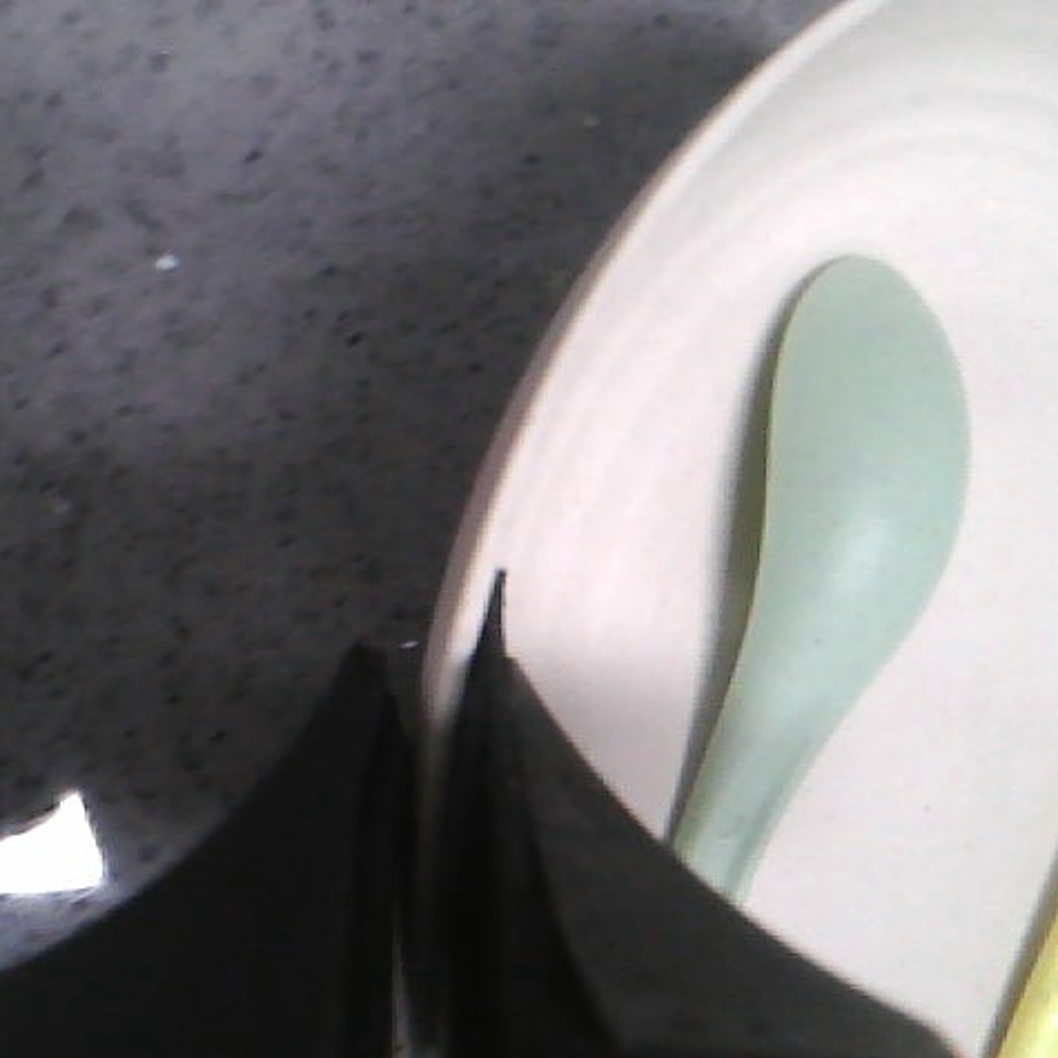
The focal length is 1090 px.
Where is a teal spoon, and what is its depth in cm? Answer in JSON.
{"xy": [869, 435], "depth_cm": 17.3}
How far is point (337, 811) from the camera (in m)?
0.086
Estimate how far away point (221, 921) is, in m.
0.068
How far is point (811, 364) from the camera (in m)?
0.168
